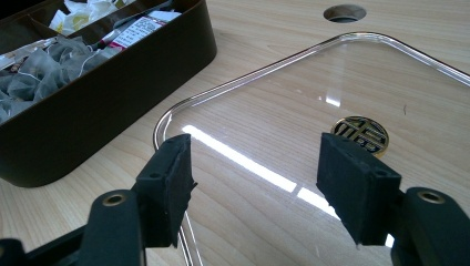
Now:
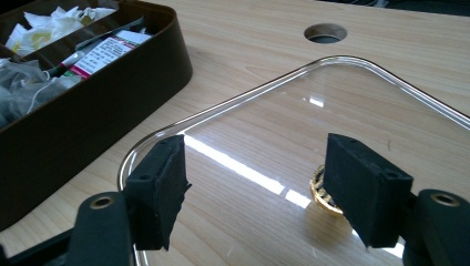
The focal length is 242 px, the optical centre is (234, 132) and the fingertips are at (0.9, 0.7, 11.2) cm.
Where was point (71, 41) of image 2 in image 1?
[105, 23]
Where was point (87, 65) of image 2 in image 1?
[124, 41]
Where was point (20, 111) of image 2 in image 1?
[70, 78]
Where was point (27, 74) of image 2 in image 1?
[74, 48]
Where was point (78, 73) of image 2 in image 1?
[116, 47]
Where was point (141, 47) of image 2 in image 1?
[173, 22]
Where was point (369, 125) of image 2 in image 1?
[386, 93]
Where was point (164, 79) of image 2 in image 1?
[192, 54]
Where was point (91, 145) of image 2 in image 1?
[128, 111]
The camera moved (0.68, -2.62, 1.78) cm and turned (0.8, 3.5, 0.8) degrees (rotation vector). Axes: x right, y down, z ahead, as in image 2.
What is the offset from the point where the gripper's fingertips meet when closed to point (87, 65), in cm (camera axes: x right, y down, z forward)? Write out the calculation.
In image 1: (124, 41)
Lens distortion: small
Corrected for the turn = (124, 41) rotated by (-0.8, -3.5, -0.8) degrees = (105, 44)
Disparity in y = 44 - 65 = -21 px
Pixels from centre = 44 - 132 = -88 px
Depth = (focal length * move down - pixels from centre * move ahead) / disparity = (242 * (-2.62) - (-88) * 1.78) / (-21) = (-634.04 - (-156.64)) / (-21) = -477.4 / (-21) = 22.7 cm
Right of the camera: about -14.0 cm
Down from the camera: about -6.3 cm
From the fingertips = (right, down, depth) - fingertips = (-14.0, -6.3, 22.7) - (0.9, 0.7, 11.2) = (-14.9, -7.0, 11.5) cm
If I closed now, would that point be between the fingertips? no
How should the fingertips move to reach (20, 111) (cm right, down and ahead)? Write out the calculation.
In image 1: (70, 78)
Lens distortion: small
Corrected for the turn = (70, 78) rotated by (-0.8, -3.5, -0.8) degrees = (47, 82)
Disparity in y = 82 - 111 = -29 px
Pixels from centre = 82 - 132 = -50 px
Depth = (focal length * move down - pixels from centre * move ahead) / disparity = (242 * (-2.62) - (-50) * 1.78) / (-29) = (-634.04 - (-89)) / (-29) = -545.04 / (-29) = 18.8 cm
Right of the camera: about -16.8 cm
Down from the camera: about -1.7 cm
From the fingertips = (right, down, depth) - fingertips = (-16.8, -1.7, 18.8) - (0.9, 0.7, 11.2) = (-17.7, -2.4, 7.6) cm
If I closed now, would that point be between the fingertips? no
